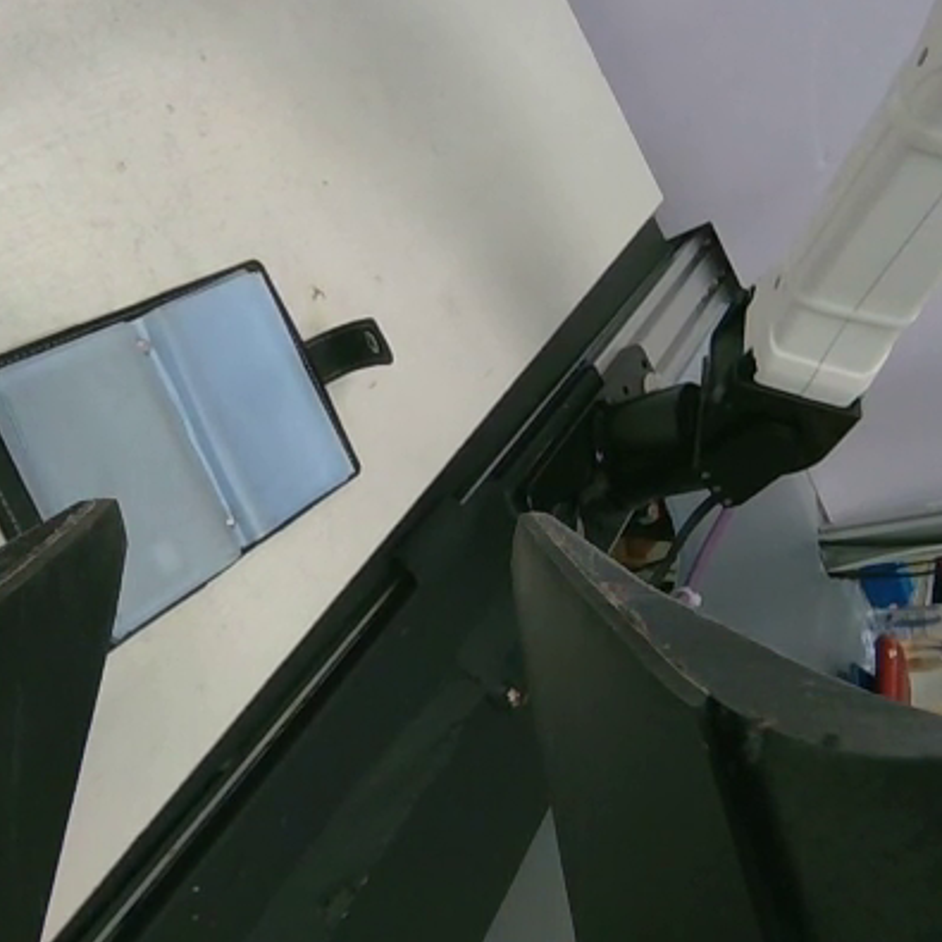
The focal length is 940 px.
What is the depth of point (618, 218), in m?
0.676
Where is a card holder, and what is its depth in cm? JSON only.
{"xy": [184, 408], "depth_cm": 35.3}
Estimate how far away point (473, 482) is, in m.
0.481
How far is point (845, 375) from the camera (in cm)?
43.1
